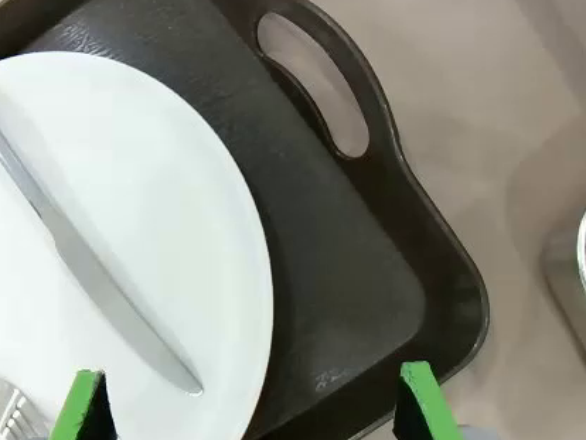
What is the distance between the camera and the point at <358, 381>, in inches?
Roughly 9.1 in from the viewpoint.
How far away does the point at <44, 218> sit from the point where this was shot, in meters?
It's 0.230 m away.
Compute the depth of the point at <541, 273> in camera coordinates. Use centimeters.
Somewhere near 23.8 cm.
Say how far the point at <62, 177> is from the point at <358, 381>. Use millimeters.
That's roughly 173 mm.
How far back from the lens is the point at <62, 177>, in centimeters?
Roughly 23.5 cm from the viewpoint.
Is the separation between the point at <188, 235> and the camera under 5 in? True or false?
False
